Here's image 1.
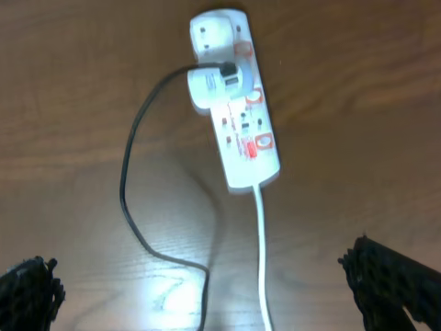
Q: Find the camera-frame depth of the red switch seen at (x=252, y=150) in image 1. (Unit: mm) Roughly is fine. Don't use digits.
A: Three hundred fifty-five millimetres
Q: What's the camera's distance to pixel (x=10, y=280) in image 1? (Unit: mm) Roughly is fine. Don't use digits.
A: Seventy-three millimetres
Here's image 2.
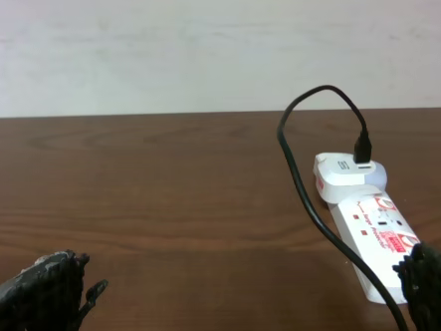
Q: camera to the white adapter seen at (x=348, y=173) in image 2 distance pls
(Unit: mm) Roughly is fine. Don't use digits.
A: Three hundred thirty-six millimetres
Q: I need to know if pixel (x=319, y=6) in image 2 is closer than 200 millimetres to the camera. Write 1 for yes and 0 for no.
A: 0
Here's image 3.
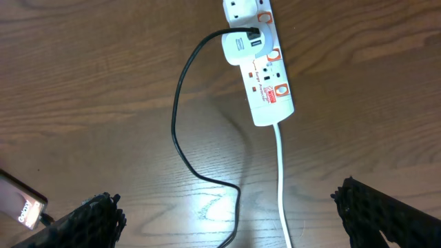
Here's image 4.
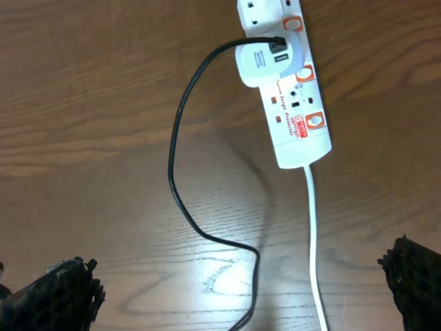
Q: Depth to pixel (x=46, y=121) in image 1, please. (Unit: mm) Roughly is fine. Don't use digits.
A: Three hundred seventy-seven millimetres
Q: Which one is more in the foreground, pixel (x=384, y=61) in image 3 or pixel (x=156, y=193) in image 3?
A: Pixel (x=384, y=61) in image 3
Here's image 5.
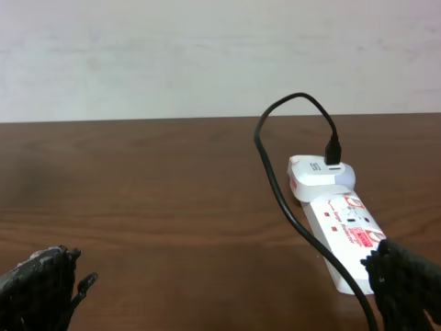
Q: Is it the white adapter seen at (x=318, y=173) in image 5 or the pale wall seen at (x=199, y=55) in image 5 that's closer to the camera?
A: The white adapter
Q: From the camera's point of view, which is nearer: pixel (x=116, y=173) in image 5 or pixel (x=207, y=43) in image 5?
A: Pixel (x=116, y=173) in image 5
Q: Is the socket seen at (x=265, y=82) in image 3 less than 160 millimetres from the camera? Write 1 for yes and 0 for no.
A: 0
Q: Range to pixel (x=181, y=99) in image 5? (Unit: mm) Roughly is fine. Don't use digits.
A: Five hundred seventy-five millimetres
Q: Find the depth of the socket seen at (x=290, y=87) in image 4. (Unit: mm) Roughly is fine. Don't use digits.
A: Three hundred thirty-three millimetres
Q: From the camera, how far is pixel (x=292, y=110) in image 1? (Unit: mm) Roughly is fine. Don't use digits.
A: Three hundred seventy-eight millimetres
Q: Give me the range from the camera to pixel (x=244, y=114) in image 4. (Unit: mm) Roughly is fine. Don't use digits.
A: Three hundred seventy millimetres
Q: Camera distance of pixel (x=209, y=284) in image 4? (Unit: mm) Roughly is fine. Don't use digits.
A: Four hundred seventeen millimetres
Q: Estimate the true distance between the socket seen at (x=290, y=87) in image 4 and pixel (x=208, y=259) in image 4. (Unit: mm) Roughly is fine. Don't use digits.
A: Two hundred forty-eight millimetres
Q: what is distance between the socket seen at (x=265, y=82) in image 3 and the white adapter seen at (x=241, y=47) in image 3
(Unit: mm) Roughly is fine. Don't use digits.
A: Sixty-eight millimetres
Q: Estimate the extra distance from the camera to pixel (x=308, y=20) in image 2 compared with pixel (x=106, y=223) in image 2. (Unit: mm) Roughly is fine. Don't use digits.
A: One hundred forty-eight millimetres
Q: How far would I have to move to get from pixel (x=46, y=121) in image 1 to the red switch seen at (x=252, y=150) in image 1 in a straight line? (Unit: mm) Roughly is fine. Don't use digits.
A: Two hundred seventy-four millimetres
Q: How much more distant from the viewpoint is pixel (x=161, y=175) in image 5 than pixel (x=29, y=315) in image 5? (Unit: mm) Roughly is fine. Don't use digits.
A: Three hundred fifty-six millimetres
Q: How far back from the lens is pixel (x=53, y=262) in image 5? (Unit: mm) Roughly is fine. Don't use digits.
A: Eighty-five millimetres
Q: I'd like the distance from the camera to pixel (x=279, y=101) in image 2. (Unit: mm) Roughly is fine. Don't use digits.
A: Five hundred eighty-four millimetres
